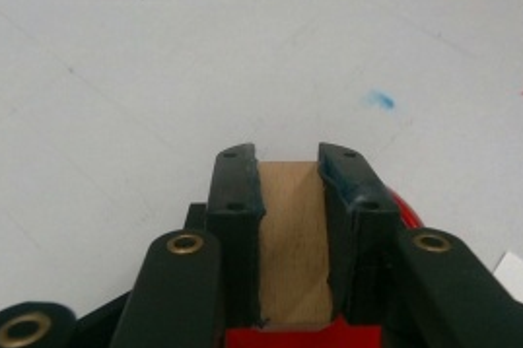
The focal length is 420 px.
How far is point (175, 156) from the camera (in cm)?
16.8
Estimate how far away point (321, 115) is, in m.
0.173
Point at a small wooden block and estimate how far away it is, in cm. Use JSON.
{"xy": [294, 265], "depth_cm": 9.5}
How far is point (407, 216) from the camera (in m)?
0.137
